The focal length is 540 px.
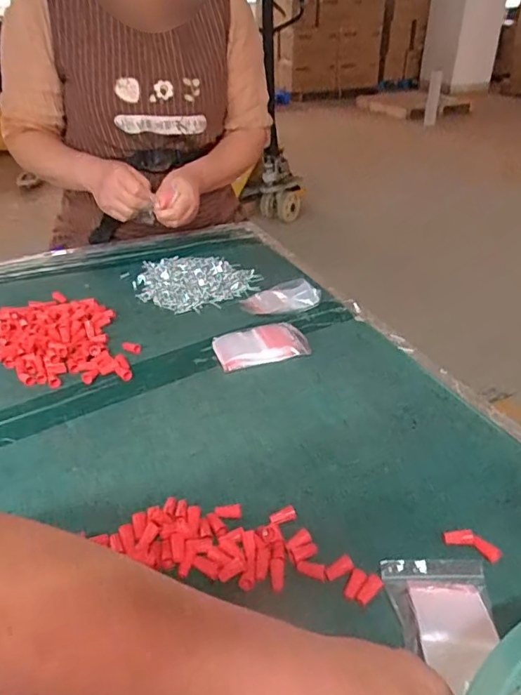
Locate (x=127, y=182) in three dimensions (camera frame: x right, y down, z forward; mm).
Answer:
(-229, -284, 920)

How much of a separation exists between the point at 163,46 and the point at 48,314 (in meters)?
0.468

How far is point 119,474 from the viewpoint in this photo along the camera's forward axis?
0.511 metres

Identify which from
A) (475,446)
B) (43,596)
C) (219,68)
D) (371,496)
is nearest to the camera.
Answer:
(43,596)

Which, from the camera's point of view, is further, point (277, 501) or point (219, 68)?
point (219, 68)

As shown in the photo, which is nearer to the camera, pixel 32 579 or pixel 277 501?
pixel 32 579

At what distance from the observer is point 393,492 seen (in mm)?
491

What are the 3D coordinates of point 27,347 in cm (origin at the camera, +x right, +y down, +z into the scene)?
(-29.4, 0.0, 67.4)

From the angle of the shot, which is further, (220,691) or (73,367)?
(73,367)

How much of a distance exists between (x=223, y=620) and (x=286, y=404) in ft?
1.113

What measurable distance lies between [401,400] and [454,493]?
13.8cm

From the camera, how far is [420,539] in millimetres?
445

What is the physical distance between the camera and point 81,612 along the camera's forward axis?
0.241 m

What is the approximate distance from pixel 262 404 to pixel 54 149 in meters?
0.717

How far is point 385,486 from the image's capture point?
0.497m

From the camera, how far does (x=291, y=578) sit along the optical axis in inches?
16.12

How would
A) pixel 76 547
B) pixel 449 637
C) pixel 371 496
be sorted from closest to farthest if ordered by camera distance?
pixel 76 547 < pixel 449 637 < pixel 371 496

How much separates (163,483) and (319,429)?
0.169 meters

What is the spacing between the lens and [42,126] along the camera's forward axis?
1029 millimetres

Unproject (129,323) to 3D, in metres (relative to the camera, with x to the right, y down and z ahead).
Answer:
(-0.183, -0.033, 0.748)

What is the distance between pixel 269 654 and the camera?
0.260m

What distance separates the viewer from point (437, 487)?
1.619 ft

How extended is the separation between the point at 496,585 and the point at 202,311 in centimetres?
51.2
